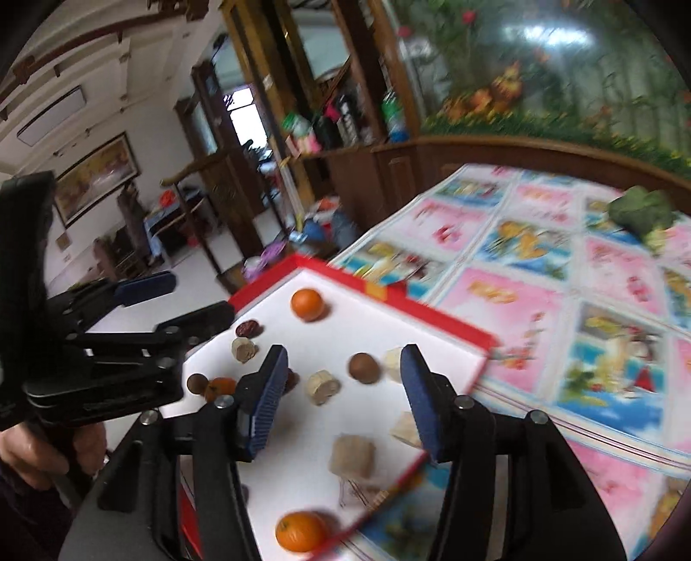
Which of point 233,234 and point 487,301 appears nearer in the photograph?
point 487,301

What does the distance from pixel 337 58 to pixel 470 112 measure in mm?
4280

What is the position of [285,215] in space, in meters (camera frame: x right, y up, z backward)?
(-0.569, 0.683, -2.548)

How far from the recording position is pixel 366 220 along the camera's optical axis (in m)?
1.711

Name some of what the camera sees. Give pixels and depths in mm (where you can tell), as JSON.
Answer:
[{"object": "beige chunk", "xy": [352, 456], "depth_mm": 139}, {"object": "desk", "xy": [562, 302], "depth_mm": 201}, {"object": "leafy green vegetable", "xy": [644, 212]}]

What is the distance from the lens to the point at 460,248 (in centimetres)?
32.4

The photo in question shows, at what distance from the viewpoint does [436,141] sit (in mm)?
1164

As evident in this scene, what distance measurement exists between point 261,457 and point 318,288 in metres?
0.200

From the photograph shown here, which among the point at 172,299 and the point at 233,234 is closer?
the point at 233,234

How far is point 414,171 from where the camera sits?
1.373 m

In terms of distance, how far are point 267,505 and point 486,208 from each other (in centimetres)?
48.4

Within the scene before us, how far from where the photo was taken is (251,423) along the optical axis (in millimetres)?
71

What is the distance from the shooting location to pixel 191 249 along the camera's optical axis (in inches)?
130.85

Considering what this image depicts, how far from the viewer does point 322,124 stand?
146.8cm

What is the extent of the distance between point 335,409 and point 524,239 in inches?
12.55

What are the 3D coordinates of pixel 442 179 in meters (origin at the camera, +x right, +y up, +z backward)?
(0.546, 0.578, -1.307)

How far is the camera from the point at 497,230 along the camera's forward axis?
333mm

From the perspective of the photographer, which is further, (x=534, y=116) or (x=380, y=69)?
(x=380, y=69)
